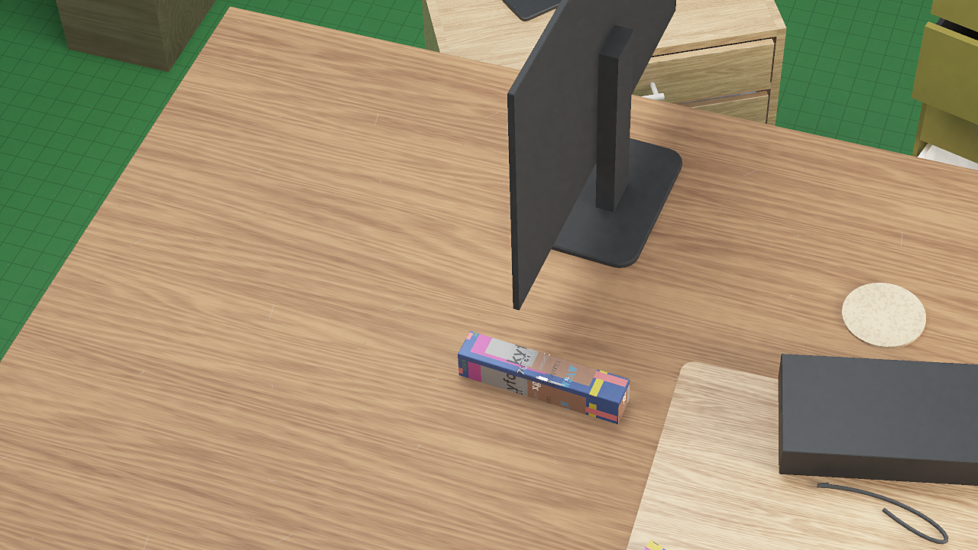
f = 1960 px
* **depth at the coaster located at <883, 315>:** 8 ft
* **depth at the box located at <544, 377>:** 8 ft
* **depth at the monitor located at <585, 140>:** 8 ft
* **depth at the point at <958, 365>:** 8 ft
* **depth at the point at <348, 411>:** 8 ft
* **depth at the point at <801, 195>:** 8 ft
